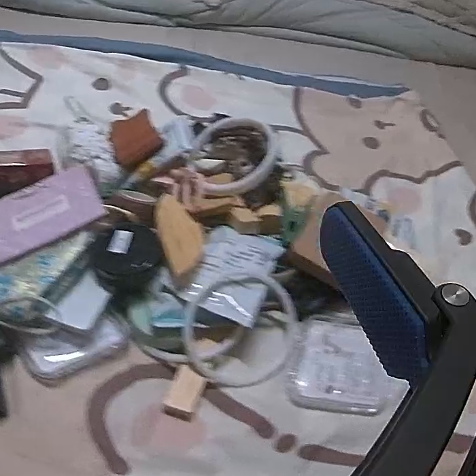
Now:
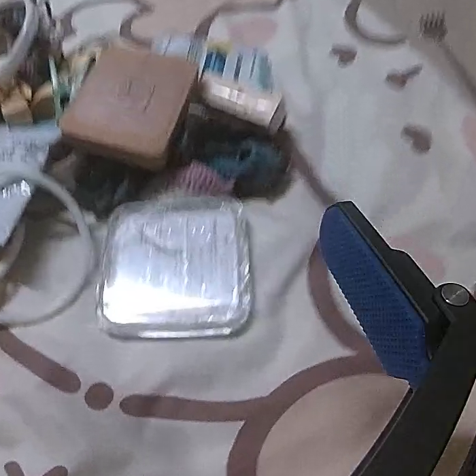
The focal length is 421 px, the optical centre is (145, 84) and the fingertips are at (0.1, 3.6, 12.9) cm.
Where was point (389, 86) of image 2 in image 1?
out of view
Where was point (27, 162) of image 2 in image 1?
[261, 268]
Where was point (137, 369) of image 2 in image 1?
[313, 428]
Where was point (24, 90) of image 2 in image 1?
[253, 203]
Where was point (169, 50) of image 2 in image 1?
[354, 202]
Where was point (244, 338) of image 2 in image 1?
[380, 417]
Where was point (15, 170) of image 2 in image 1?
[255, 272]
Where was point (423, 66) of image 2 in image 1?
out of view
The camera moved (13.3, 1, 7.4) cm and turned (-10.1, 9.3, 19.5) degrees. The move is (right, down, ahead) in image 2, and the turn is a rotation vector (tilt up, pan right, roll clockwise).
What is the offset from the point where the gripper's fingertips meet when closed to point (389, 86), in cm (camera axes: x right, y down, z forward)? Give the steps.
Same point in image 1: out of view, so can't triangulate
Depth by eye ≈ 25.9 cm
Right of the camera ≈ 17.0 cm
Down from the camera ≈ 0.1 cm
From the fingertips = (right, down, depth) - fingertips = (17.0, 0.1, 25.9) - (0.1, 3.6, 12.9) = (16.9, -3.5, 13.0) cm
Between the fingers? no
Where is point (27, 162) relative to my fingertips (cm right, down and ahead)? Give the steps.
Same point in image 1: (261, 268)
Lens distortion: too large to triangulate
Depth by eye ≈ 22.4 cm
Right of the camera ≈ -6.5 cm
Down from the camera ≈ 4.3 cm
From the fingertips = (right, down, depth) - fingertips = (-6.5, 4.3, 22.4) - (0.1, 3.6, 12.9) = (-6.6, 0.7, 9.5) cm
Between the fingers? no
